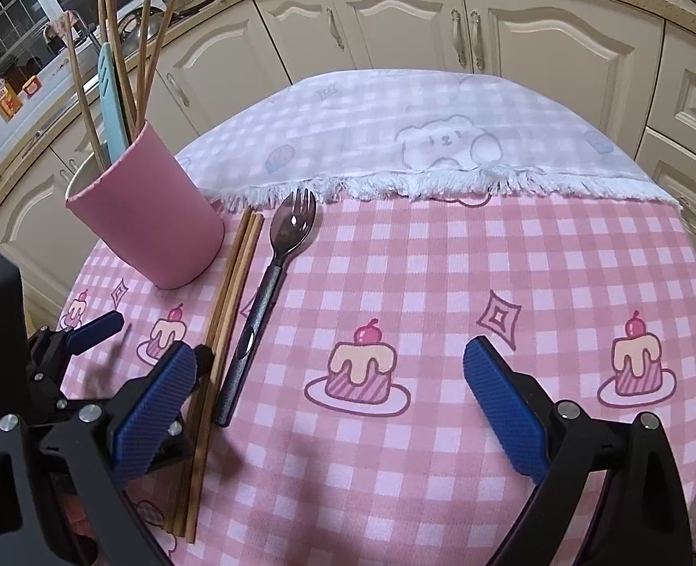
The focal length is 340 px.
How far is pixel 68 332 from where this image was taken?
0.590ft

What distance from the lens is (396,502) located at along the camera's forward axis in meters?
0.13

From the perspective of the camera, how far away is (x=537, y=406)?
0.244ft

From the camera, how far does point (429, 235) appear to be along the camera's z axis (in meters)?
0.20

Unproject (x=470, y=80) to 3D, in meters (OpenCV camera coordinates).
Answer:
(0.121, -0.189, 0.265)

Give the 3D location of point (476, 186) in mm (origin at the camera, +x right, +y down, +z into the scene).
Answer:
(85, -61, 203)

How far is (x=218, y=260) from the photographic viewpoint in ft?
0.78

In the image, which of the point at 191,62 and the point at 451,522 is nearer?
the point at 451,522

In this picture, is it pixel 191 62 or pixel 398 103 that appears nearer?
pixel 398 103

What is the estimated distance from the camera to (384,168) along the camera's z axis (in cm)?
23.3

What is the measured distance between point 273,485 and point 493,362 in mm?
127

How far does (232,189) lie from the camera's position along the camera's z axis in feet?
0.89

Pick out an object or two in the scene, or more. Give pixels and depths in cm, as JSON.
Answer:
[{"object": "cup", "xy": [145, 220], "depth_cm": 18.4}, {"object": "cloth", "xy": [416, 141], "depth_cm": 23.9}, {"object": "fork", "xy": [268, 293], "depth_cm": 20.7}]

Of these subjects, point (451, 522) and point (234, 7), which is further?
point (234, 7)

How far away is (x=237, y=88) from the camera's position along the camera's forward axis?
3.342 ft

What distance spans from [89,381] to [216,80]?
1.09 metres

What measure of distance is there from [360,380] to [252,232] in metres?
0.14

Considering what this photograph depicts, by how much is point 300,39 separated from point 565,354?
1.15 m
